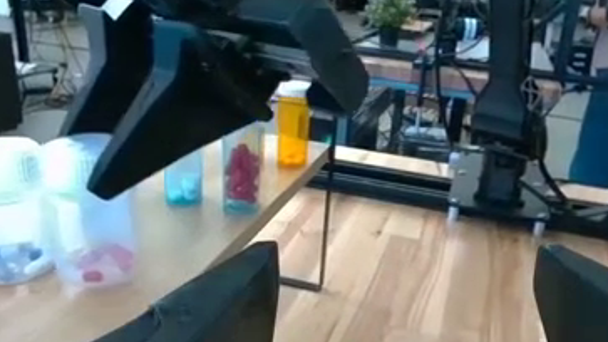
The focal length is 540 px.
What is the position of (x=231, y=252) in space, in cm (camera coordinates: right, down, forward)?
(-3.9, 4.5, 30.7)

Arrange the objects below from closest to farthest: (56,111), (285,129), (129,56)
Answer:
(129,56) < (285,129) < (56,111)

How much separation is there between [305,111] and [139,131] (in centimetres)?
18.2

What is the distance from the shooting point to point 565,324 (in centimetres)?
8.9

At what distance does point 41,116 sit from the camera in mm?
3615

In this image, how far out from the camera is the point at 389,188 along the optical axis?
72.3 cm

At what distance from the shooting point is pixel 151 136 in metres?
0.247

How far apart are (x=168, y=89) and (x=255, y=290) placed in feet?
0.565

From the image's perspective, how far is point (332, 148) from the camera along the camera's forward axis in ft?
1.515

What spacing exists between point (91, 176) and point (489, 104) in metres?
0.511

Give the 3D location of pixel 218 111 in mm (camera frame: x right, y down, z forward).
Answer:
(-40, -28, 265)

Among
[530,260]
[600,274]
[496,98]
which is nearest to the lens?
[600,274]

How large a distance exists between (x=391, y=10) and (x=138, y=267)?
68.75 inches

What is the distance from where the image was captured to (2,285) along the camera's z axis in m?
0.261

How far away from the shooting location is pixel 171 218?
33.1 cm

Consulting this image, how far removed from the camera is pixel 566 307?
89 mm

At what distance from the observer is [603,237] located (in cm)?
63.4

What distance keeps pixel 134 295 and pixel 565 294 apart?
20.9cm

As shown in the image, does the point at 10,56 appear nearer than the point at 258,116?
No

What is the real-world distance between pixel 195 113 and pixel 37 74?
4.150m

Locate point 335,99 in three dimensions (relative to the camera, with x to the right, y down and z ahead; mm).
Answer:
(15, -33, 250)

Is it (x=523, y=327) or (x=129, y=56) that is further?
(x=523, y=327)
